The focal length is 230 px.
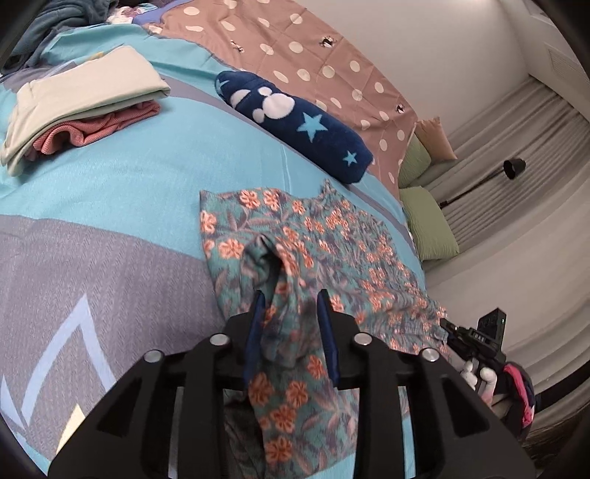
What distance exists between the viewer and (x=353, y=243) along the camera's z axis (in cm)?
31.1

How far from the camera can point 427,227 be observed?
1.160 meters

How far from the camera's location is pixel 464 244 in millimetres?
1139

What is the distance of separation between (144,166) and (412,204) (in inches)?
56.81

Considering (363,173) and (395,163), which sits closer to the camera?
(363,173)

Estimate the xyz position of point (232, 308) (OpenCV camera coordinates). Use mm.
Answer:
(-37, 44, 136)

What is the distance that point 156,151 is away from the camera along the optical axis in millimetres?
175

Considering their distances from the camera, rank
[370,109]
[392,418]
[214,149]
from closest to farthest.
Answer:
[392,418] < [214,149] < [370,109]

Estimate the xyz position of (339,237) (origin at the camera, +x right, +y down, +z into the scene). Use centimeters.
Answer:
(6.2, -0.2, 28.8)

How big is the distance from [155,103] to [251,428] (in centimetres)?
33.2

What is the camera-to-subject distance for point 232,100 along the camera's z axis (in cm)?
38.4

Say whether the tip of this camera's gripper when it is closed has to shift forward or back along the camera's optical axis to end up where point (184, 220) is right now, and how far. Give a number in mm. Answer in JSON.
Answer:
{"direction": "forward", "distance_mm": 25}

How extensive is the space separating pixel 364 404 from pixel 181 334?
10.8 centimetres

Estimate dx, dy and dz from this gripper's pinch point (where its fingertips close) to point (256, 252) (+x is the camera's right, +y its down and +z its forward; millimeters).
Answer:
(-22, -26, 14)

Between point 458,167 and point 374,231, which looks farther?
point 458,167

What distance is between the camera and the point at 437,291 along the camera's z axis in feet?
3.946

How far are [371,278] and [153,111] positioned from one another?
352mm

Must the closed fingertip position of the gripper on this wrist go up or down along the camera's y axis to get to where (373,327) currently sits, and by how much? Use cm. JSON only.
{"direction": "down", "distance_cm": 5.4}

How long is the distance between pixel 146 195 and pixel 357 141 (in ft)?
1.221

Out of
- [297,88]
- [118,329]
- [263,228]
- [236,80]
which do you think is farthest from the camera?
[297,88]

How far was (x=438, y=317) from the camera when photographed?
1.130 feet

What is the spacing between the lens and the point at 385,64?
945mm

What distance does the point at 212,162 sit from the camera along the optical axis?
0.688 ft

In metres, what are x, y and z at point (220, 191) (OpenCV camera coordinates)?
(-0.064, -0.043, 0.194)

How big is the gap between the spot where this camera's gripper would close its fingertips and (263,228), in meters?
0.076

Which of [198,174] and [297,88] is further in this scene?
[297,88]

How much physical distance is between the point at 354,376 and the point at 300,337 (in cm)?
6.3
